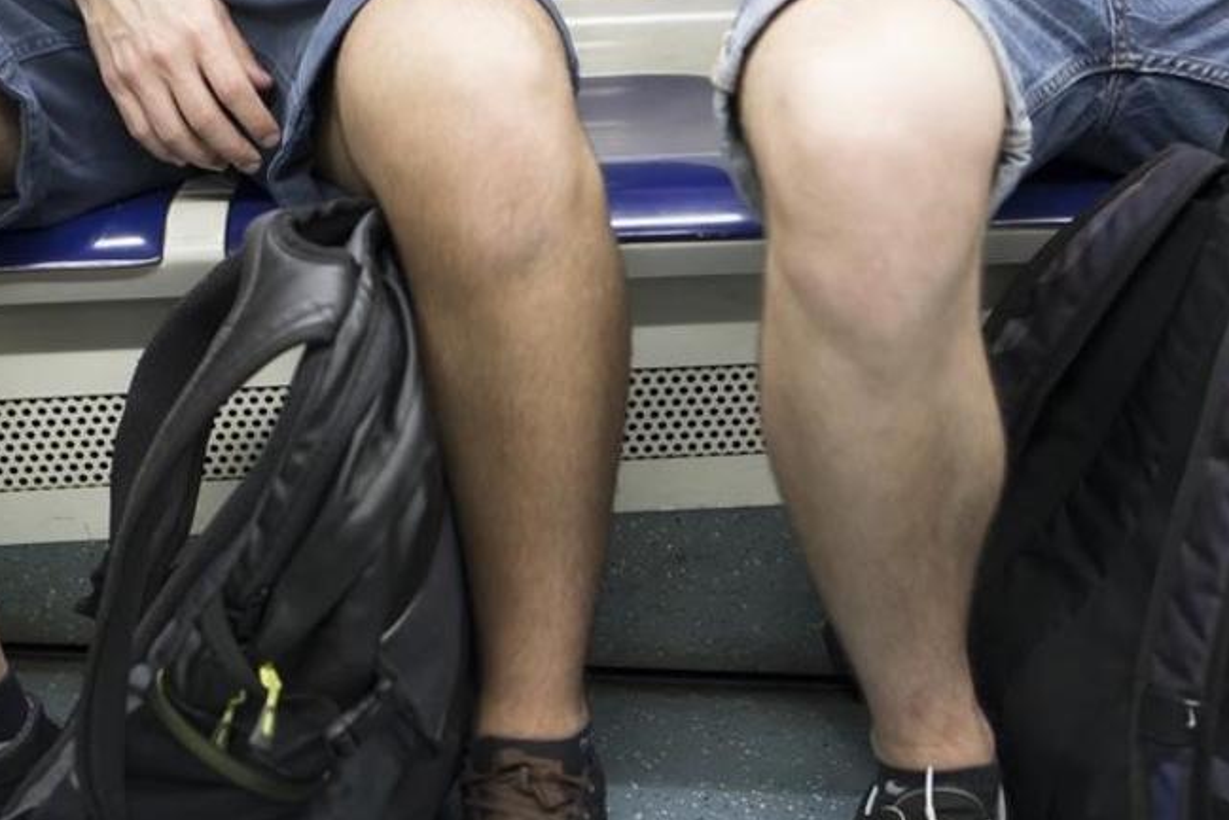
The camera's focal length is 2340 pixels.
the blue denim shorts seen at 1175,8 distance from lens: 1.4 meters
